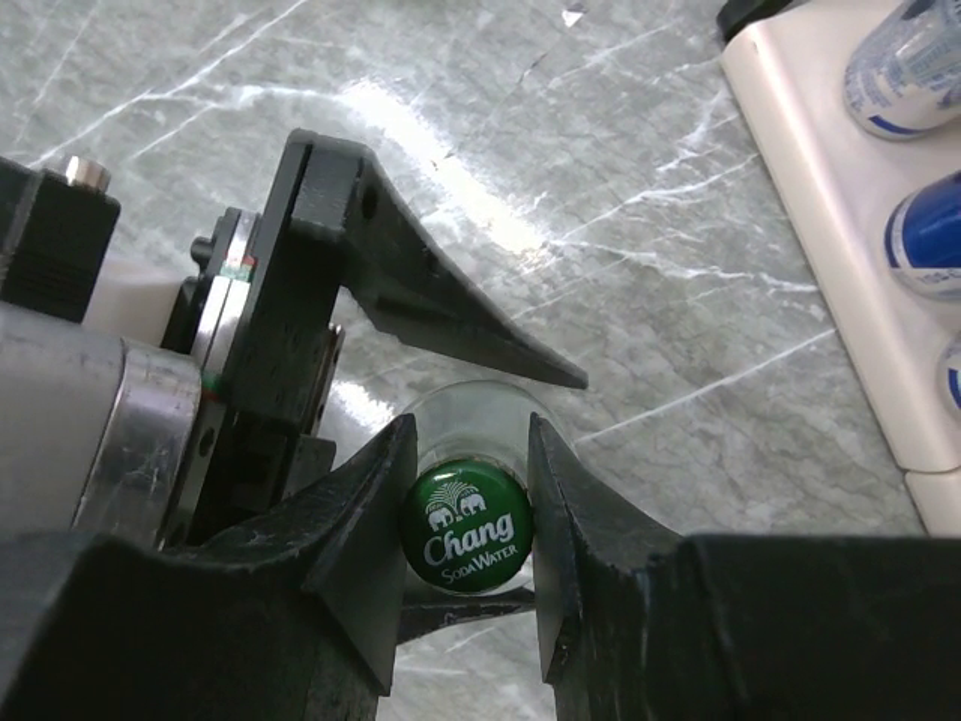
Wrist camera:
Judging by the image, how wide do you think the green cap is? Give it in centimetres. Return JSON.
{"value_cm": 2.7}
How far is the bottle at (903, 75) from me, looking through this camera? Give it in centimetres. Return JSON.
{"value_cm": 23.7}
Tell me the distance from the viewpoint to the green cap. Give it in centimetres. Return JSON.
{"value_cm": 12.0}
